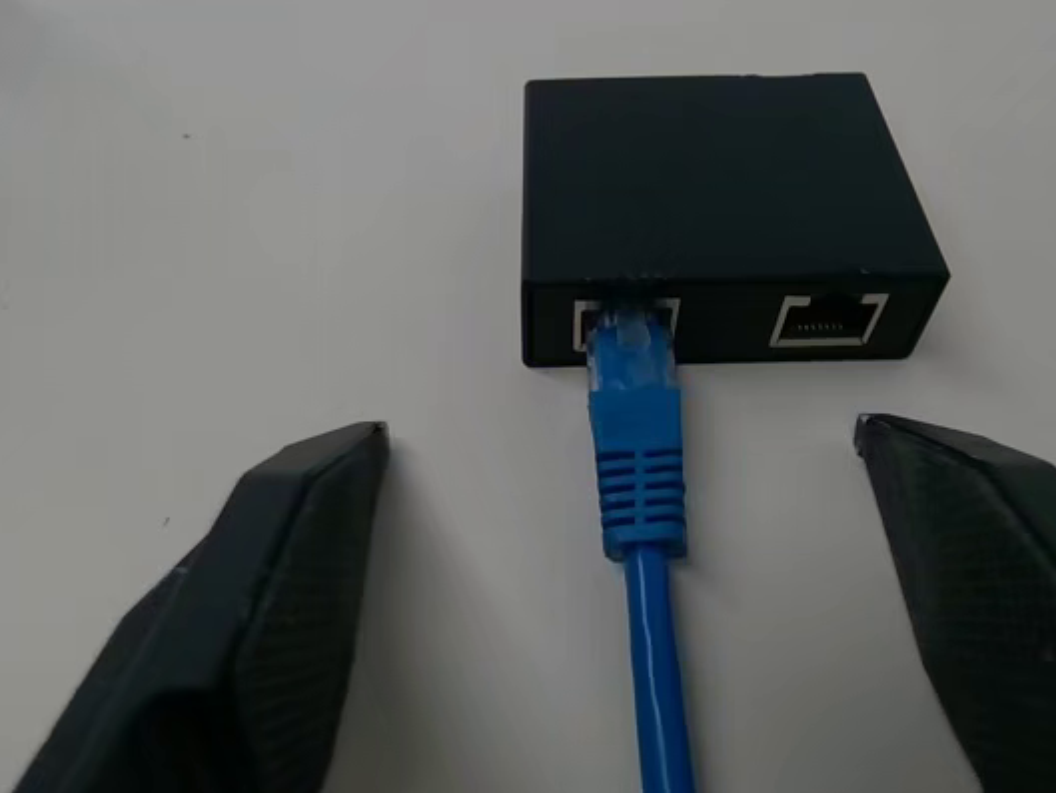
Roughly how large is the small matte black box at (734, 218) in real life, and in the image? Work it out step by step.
Real size ≈ 5.2 cm
Endpoints: (524, 224), (924, 214)
Apparent size = √((924 − 524)² + (224 − 214)²) = 400 px
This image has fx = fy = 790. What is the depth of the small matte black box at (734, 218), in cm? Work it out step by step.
Distance = focal length × real size ÷ apparent size = 790 × 5.2 ÷ 400 = 10.3 cm
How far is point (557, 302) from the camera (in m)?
0.100
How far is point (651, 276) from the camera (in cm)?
9.7
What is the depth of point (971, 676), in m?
0.072
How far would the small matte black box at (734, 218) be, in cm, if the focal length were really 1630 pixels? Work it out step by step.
Distance = focal length × real size ÷ apparent size = 1630 × 5.2 ÷ 400 = 21.2 cm
